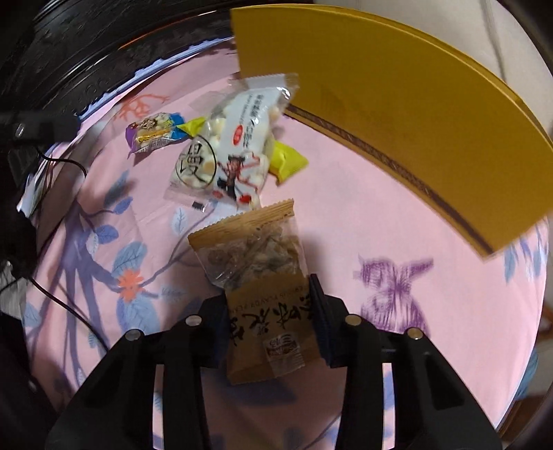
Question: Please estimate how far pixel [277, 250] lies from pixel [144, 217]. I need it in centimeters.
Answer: 12.0 centimetres

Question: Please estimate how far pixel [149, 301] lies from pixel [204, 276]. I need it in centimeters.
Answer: 4.6 centimetres

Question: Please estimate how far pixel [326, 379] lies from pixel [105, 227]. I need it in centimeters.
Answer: 21.7 centimetres

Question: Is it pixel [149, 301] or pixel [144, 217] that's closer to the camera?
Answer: pixel [149, 301]

